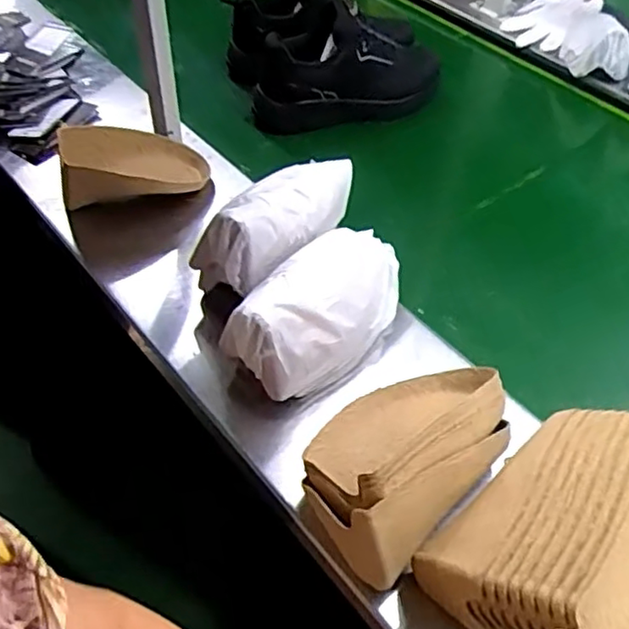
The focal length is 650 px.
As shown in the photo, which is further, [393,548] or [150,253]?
[150,253]

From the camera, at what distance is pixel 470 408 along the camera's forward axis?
0.498m

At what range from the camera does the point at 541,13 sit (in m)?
1.094

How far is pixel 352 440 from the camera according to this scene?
548mm

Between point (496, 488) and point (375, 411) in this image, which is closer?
point (496, 488)

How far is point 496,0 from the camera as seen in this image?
110.7 cm

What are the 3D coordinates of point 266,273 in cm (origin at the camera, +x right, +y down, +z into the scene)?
(-4.5, -3.8, 60.2)

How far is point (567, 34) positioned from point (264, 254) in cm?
75.4

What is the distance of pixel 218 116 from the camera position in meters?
0.930

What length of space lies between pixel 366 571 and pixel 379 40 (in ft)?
2.339

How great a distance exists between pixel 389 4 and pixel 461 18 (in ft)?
0.555

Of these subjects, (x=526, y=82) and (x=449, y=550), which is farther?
(x=526, y=82)

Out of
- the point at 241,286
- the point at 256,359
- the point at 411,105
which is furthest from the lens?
the point at 411,105

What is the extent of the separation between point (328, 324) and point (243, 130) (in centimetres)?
45.2

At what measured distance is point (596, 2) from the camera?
3.652ft

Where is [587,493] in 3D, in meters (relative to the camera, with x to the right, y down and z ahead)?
(0.182, 0.120, 0.433)

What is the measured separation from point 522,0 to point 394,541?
0.985 meters

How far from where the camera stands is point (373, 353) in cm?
66.3

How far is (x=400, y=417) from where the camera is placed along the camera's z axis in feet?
1.901

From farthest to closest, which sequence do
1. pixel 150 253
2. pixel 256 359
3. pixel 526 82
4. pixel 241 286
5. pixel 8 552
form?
pixel 526 82 → pixel 150 253 → pixel 241 286 → pixel 256 359 → pixel 8 552

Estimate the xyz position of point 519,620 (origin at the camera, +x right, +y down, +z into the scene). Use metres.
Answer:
(0.132, 0.198, 0.419)

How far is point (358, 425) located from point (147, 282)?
105.0 cm

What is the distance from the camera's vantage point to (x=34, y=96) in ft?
2.872
